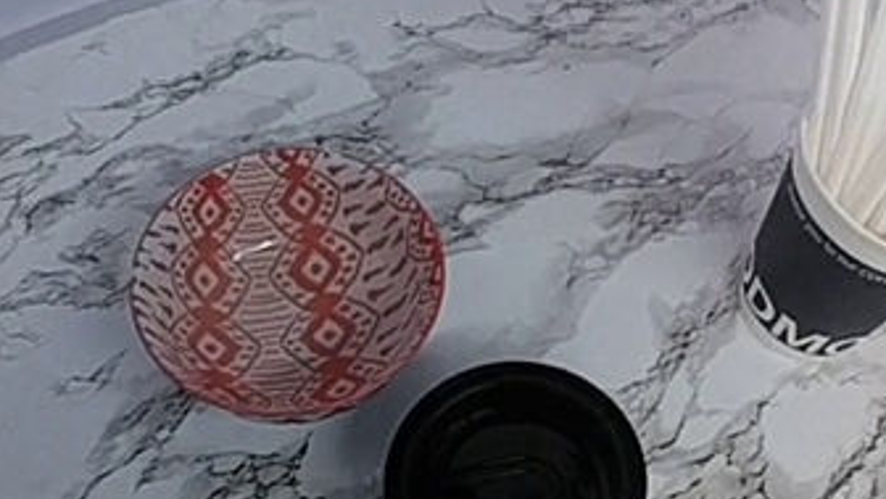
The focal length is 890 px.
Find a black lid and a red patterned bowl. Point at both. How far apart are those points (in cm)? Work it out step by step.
Black lid: pixel (512, 465), depth ≈ 32.5 cm
Red patterned bowl: pixel (288, 270), depth ≈ 36.8 cm
Difference across the image ≈ 12.2 cm
Depth difference = 36.8 − 32.5 = 4.3 cm
Distance = √(difference across the image² + depth difference²) = √(12.2² + 4.3²) = 12.9 cm
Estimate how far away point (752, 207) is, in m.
0.435
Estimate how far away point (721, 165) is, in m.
0.444
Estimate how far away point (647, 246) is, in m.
0.413
